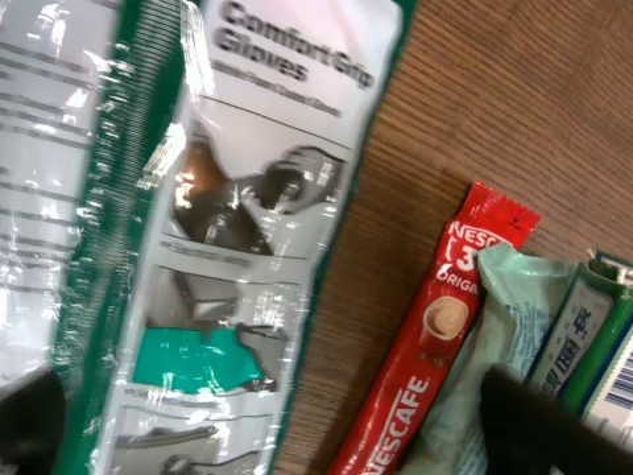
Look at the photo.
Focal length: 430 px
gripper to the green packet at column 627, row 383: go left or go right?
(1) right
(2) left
(1) right
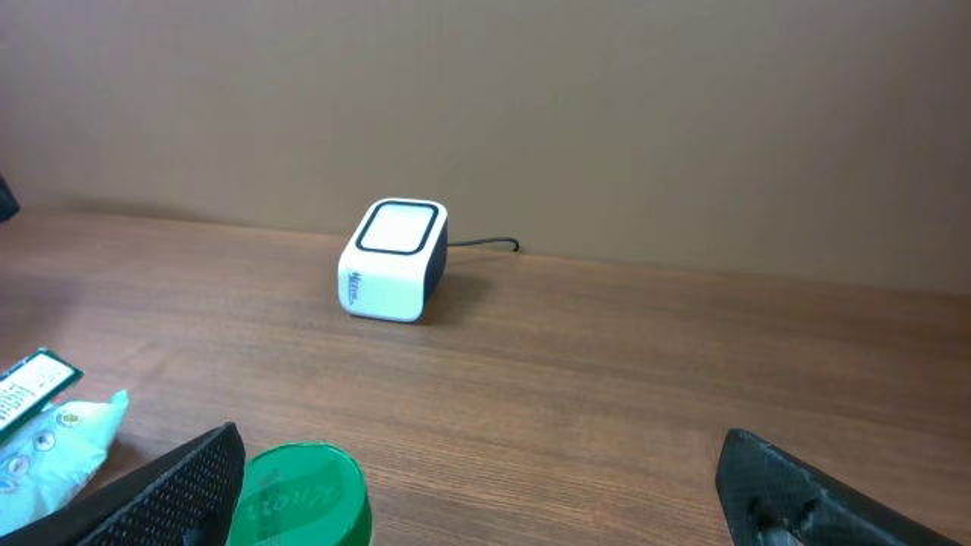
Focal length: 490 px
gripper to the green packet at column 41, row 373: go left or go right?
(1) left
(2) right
(1) left
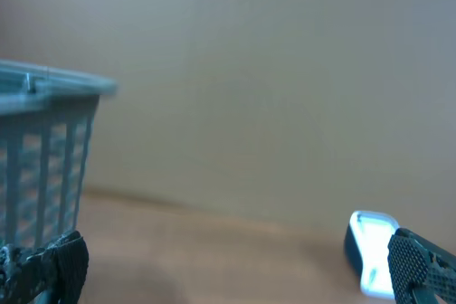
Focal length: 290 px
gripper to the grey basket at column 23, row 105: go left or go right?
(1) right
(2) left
(2) left
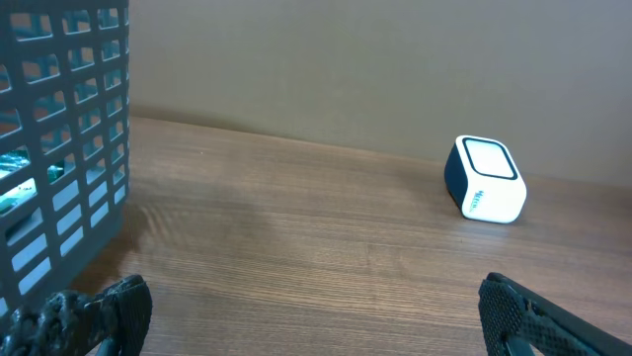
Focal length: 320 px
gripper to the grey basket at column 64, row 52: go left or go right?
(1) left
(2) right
(1) left
